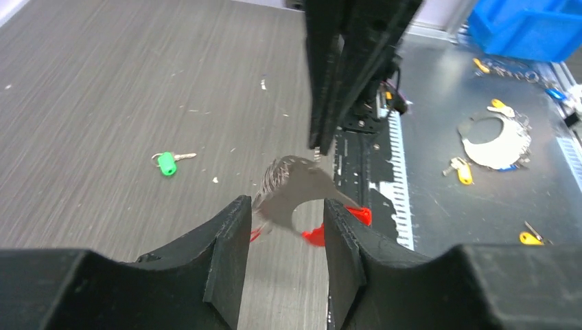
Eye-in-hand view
Estimate the real-world distance between the green-headed key near <165, 163> and the point at <394, 138>.
41.1 cm
What's the extra depth of the point at <394, 138> beyond the green-headed key near <165, 163>?
8.8 cm
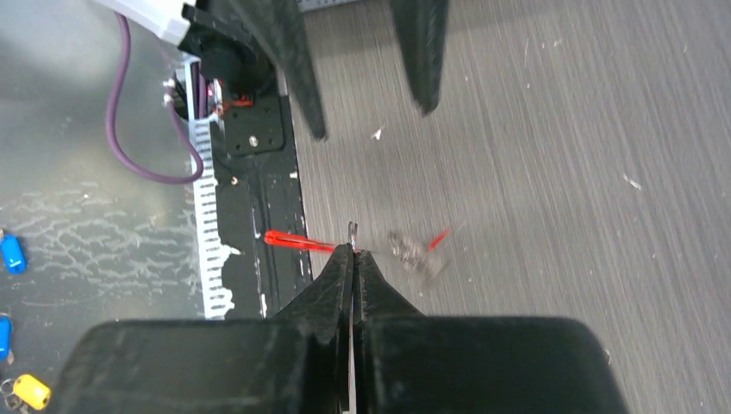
Estimate the real-world distance between the point at <405, 24> and the point at <642, 47>.
46.9 cm
What's the extra depth of the point at <165, 193> beyond the point at <405, 24>?
32.1 cm
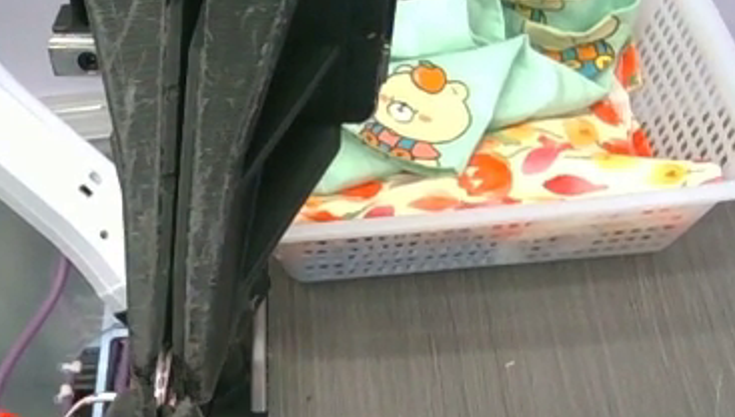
Estimate the real-world distance between the point at <559, 79> and the basket near <719, 151>.
13.0 cm
